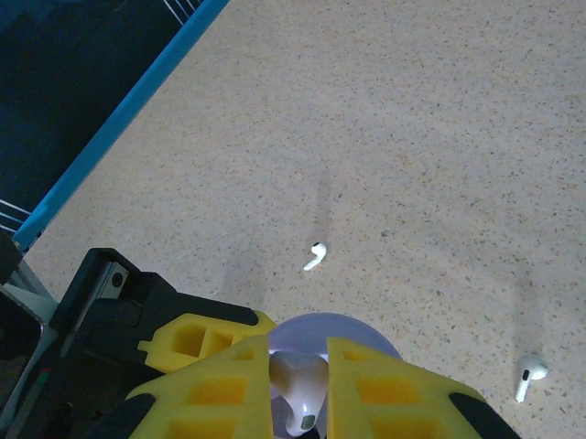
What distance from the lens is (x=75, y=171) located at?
598 mm

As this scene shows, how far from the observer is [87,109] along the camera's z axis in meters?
0.600

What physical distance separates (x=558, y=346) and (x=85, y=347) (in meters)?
0.298

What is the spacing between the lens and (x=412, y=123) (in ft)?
1.243

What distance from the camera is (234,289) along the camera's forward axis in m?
0.377

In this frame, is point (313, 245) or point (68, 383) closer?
point (68, 383)

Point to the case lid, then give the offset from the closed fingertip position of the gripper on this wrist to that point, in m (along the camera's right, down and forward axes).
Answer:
[334, 327], offset (0.010, -0.004, 0.012)

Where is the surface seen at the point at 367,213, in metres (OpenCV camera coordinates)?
(0.073, -0.010, 0.356)

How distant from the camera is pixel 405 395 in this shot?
6.9cm

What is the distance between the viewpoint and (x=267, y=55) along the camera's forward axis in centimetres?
51.8

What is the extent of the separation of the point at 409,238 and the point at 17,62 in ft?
1.917

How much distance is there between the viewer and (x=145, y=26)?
61.4 centimetres

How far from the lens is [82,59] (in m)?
0.565

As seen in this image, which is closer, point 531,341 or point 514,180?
point 531,341

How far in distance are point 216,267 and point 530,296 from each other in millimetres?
296

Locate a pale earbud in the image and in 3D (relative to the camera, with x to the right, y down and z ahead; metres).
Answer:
(298, 394), at (0.001, 0.041, 0.086)

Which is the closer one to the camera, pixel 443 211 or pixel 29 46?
pixel 443 211

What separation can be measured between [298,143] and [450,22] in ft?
0.746

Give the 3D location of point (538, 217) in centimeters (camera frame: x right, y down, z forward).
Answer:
(20.4, -0.5, 29.6)
